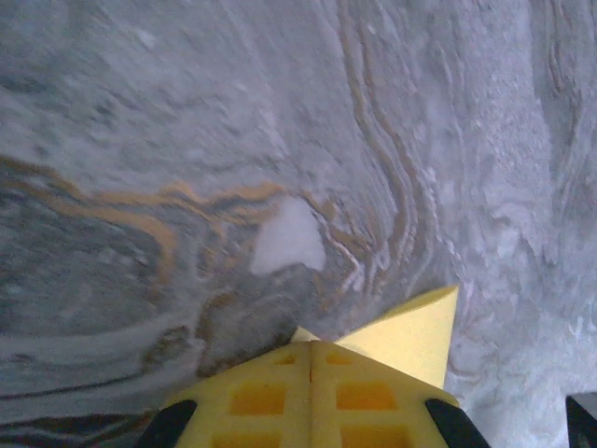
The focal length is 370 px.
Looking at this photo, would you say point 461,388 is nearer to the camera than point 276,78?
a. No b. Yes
a. No
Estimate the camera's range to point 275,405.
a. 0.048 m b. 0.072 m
b. 0.072 m
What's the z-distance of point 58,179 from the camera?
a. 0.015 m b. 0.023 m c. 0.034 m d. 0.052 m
d. 0.052 m
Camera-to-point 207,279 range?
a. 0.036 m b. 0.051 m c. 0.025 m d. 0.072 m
d. 0.072 m
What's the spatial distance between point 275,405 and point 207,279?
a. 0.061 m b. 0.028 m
b. 0.028 m
